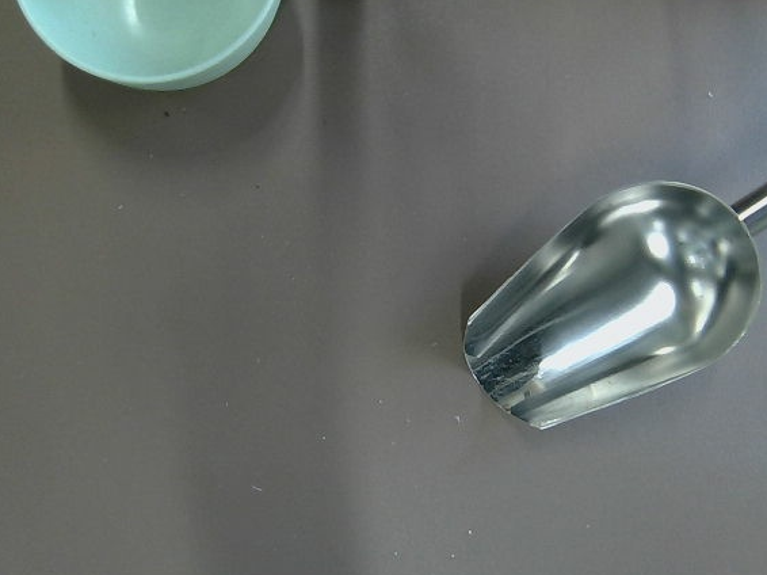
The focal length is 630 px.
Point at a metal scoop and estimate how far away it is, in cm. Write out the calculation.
Pixel: (611, 320)
Opposite edges: (612, 193), (690, 373)
Span in pixels = √((690 − 612)² + (373 − 193)²) = 196 px
Actual span ≈ 10.0 cm
Distance from the camera = focal length × actual span ÷ span in pixels = 630 × 10.0 ÷ 196 = 32.1 cm
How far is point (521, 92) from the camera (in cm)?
34.7
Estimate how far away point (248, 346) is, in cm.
35.1
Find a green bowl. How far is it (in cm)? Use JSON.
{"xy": [152, 35], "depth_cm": 34.5}
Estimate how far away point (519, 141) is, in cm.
34.7
